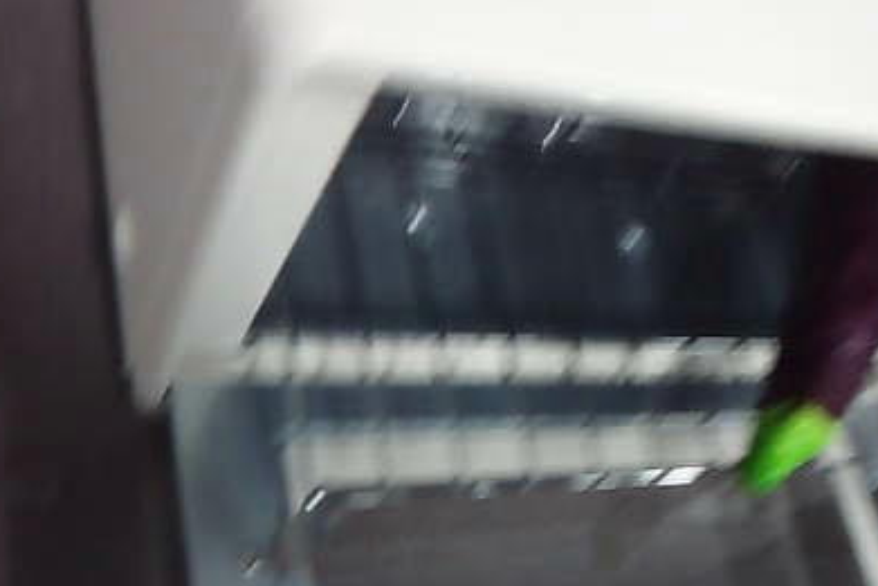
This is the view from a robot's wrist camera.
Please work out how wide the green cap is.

0.8 inches

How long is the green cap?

1.3 inches

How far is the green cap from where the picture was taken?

12.8 inches

